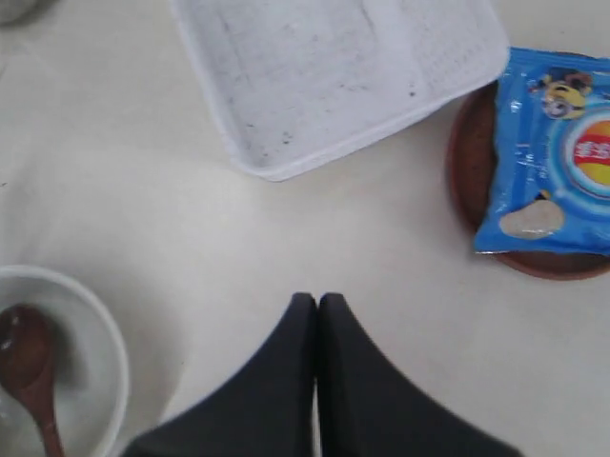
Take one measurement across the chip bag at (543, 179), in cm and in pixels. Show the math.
Actual size ≈ 12.1 cm
Endpoints: (542, 250), (545, 51)
Size in the image = sqrt((545 - 542)^2 + (250 - 51)^2) = 199 px
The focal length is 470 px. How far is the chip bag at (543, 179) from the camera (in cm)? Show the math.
Depth = focal length * actual size / size in the image = 470 * 12.1 / 199 = 28.6 cm
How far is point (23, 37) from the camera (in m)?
0.318
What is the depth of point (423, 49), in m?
0.310
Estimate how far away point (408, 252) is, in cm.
31.2
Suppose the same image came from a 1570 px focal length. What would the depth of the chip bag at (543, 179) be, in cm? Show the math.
Depth = focal length * actual size / size in the image = 1570 * 12.1 / 199 = 95.5 cm
